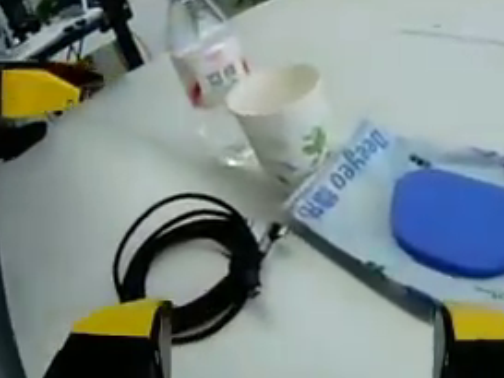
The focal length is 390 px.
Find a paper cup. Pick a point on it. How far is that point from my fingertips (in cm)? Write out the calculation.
Where the fingertips would meet: pixel (330, 293), depth ≈ 12.8 cm
Paper cup: pixel (281, 122), depth ≈ 24.9 cm
Ahead = object depth - fingertip depth = 24.9 - 12.8 = 12.1 cm
Right of the fingertips ≈ -2.2 cm
Down from the fingertips ≈ -6.3 cm
Total distance = √(ahead² + right² + down²) = √(12.1² + (-2.2)² + (-6.3)²) = 13.8 cm
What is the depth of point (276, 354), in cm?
18.3
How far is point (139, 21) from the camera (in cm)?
200.0
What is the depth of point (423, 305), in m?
0.19
